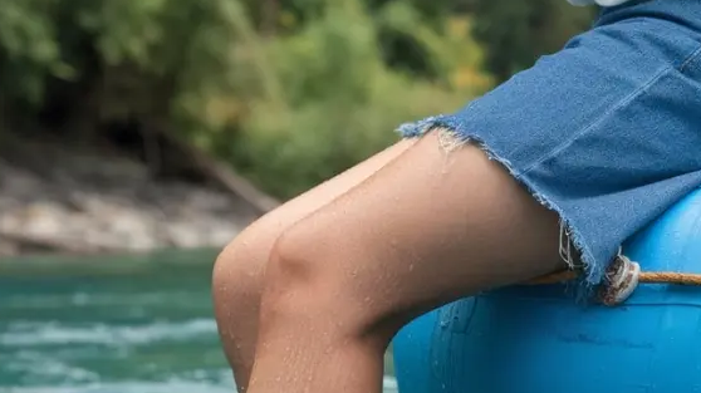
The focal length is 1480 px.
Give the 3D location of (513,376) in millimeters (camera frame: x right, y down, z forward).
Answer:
(209, 230, 1879)

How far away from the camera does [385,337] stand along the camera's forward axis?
1761 mm

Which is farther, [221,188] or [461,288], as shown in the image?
[221,188]

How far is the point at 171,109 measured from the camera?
16760 millimetres

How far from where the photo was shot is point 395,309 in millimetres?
1730

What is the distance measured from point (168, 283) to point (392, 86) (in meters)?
12.2

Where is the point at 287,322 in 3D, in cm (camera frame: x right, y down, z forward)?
(-7, 15, 170)

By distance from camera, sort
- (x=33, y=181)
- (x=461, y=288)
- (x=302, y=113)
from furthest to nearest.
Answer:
(x=302, y=113), (x=33, y=181), (x=461, y=288)

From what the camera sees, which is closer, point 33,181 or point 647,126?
point 647,126

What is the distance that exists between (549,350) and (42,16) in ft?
43.5

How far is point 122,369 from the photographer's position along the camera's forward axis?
14.1ft

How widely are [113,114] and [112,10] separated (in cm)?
182

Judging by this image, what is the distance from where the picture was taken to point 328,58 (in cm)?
1921

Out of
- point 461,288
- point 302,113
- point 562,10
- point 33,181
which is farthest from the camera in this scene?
point 562,10

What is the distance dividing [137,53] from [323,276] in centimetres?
1371

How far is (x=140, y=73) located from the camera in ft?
54.1

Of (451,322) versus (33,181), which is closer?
(451,322)

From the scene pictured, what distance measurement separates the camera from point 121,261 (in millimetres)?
9953

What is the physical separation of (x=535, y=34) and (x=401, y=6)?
6.43 m

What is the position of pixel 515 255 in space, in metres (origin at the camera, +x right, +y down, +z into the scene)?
(0.20, 0.07, 1.75)

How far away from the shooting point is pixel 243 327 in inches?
81.8

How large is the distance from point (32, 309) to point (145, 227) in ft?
20.5

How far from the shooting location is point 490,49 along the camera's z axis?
30526mm
